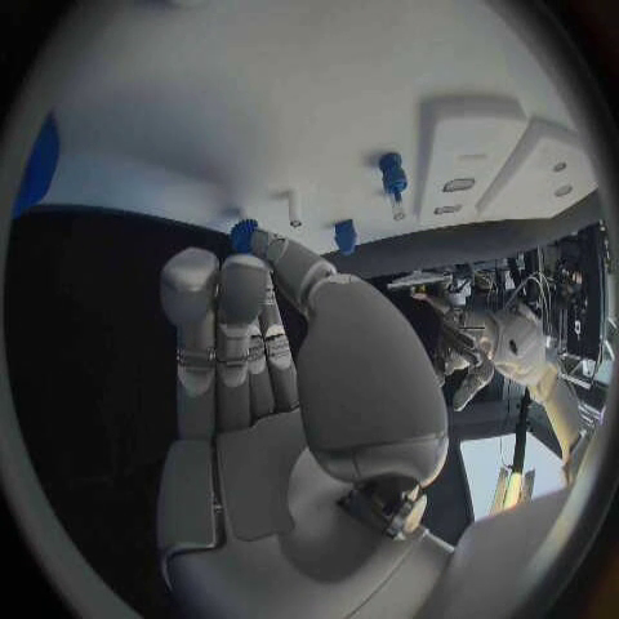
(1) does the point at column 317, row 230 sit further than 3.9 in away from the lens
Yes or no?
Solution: yes
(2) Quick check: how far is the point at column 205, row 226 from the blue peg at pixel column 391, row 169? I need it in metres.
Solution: Somewhere around 0.133 m.
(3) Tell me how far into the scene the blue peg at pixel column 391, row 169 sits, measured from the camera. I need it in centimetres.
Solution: Approximately 7.6 cm.
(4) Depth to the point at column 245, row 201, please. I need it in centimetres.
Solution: That's 10.5 cm.
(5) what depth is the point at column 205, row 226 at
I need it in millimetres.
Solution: I'd estimate 118 mm.
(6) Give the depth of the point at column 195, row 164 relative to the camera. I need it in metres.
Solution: Its depth is about 0.063 m.
